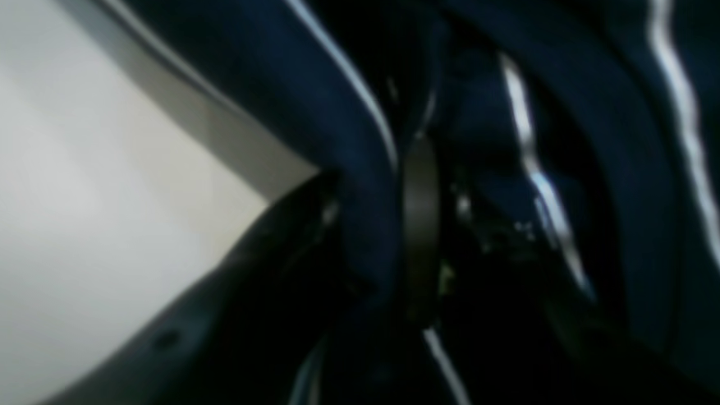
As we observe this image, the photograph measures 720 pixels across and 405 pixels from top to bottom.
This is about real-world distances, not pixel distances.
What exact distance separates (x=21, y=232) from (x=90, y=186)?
0.066ft

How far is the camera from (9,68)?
4.32 inches

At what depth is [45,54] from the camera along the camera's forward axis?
4.36 inches

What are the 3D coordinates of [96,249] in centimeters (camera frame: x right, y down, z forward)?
(-6.8, 1.2, 12.0)

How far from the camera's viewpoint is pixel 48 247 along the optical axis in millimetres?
118

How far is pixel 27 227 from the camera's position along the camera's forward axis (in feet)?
0.383

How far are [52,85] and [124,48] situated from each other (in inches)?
0.75

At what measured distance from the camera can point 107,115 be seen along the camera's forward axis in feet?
0.379

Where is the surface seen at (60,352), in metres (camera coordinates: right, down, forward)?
(-0.078, 0.039, 0.122)

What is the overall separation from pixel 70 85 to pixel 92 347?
2.65 inches

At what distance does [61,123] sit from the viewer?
0.375 feet

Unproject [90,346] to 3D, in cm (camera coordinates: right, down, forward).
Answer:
(-7.0, 3.8, 12.2)

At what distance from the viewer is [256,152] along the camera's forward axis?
0.122m

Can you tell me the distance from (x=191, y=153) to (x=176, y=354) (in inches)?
2.82

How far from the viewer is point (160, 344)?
6.1 centimetres

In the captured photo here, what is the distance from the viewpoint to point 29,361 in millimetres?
121
